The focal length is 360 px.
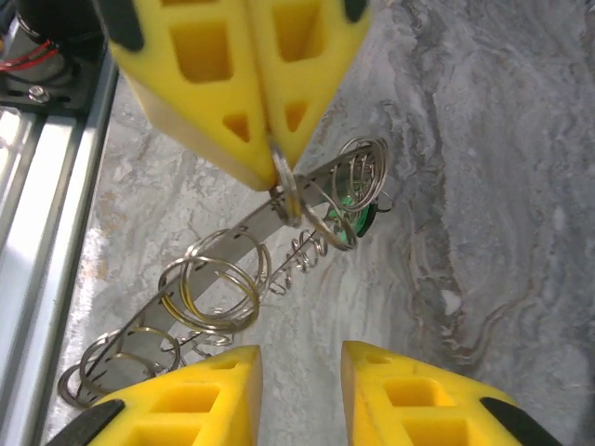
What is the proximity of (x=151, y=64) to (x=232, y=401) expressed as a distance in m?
0.062

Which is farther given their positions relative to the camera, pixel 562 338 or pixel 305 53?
pixel 562 338

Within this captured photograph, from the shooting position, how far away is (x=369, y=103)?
15.41 inches

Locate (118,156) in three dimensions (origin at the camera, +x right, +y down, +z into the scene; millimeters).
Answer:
(-148, -55, 297)

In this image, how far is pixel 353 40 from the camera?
0.243 feet

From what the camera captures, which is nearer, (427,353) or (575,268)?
(427,353)

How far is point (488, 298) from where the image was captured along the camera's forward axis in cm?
31.8

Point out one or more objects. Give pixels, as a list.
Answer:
- green key (363, 220)
- keyring (258, 294)

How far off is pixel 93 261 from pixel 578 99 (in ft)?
1.994

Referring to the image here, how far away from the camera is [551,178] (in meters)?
0.406

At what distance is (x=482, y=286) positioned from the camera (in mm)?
322

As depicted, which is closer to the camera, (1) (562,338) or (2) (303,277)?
(2) (303,277)

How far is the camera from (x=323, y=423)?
0.245m

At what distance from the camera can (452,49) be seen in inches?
18.58

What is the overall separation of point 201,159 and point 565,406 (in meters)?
0.362

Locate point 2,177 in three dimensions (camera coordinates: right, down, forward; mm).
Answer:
(-221, -35, 268)

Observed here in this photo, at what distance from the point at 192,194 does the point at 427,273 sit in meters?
0.210

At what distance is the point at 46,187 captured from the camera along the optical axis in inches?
10.75
